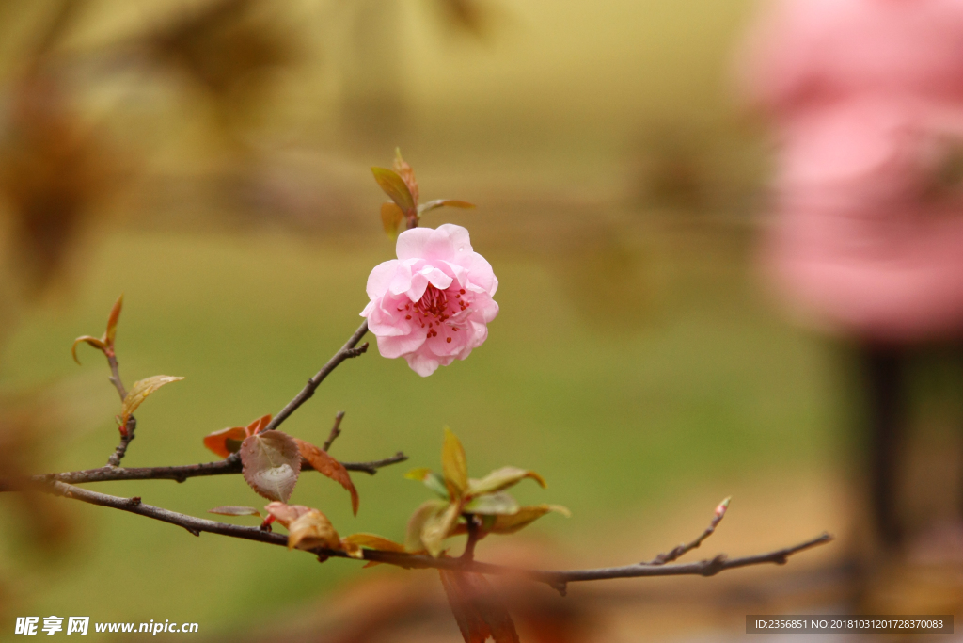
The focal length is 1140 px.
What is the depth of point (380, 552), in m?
0.216
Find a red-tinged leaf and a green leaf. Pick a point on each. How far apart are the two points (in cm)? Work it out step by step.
Red-tinged leaf: at (328, 469), depth ≈ 21.9 cm
Green leaf: at (525, 518), depth ≈ 23.5 cm
Offset across the image ≈ 4.0 cm
Depth offset = 23.5 - 21.9 = 1.6 cm
Total distance = sqrt(offset across the image^2 + depth offset^2) = sqrt(4.0^2 + 1.6^2) = 4.3 cm
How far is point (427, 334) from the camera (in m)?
0.225
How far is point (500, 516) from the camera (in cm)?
23.6
